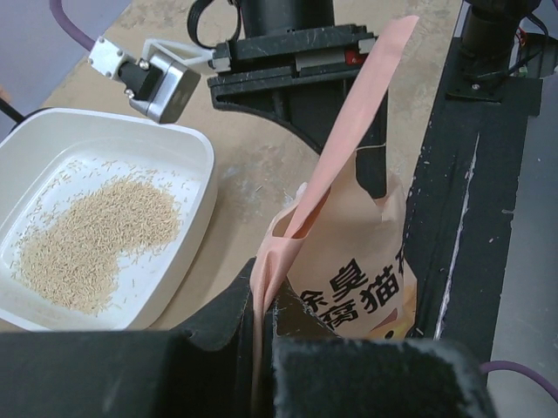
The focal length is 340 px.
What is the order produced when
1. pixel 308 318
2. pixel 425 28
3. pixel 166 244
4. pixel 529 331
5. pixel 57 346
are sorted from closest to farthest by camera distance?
pixel 57 346 → pixel 308 318 → pixel 529 331 → pixel 166 244 → pixel 425 28

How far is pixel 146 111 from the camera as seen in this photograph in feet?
0.70

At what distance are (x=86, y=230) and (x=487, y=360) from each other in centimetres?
50.8

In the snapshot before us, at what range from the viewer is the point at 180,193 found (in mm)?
480

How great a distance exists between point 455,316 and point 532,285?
0.08 m

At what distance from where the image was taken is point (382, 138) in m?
0.21

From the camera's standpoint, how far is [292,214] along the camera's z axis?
0.360 ft

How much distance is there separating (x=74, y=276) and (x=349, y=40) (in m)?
0.45

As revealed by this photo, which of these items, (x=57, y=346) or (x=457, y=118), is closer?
(x=57, y=346)

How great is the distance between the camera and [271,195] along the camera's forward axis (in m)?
0.45

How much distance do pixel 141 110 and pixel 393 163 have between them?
12.67 inches

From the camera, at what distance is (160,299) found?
0.36m

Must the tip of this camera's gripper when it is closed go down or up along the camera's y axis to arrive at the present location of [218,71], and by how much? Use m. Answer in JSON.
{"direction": "up", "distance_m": 0.101}

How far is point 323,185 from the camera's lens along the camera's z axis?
0.10 metres

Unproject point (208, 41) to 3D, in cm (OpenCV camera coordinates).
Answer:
(-14.5, -32.6, 64.5)

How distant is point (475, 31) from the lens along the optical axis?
443 mm

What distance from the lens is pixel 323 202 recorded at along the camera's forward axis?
10.0cm

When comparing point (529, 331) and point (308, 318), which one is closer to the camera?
point (308, 318)

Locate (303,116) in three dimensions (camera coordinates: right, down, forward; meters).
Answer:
(0.011, -0.057, 0.203)

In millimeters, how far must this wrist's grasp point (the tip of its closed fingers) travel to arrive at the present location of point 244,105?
99

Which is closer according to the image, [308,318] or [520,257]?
[308,318]

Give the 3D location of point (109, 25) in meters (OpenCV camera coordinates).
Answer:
(-0.398, -0.423, 0.763)

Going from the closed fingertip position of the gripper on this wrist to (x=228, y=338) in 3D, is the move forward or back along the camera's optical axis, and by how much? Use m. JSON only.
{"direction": "back", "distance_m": 0.081}

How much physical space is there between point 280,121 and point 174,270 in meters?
0.23

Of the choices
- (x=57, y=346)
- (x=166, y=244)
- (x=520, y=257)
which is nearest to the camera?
(x=57, y=346)

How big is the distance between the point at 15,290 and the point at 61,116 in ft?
0.84

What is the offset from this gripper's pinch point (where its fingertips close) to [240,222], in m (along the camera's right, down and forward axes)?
(-0.049, -0.011, 0.293)
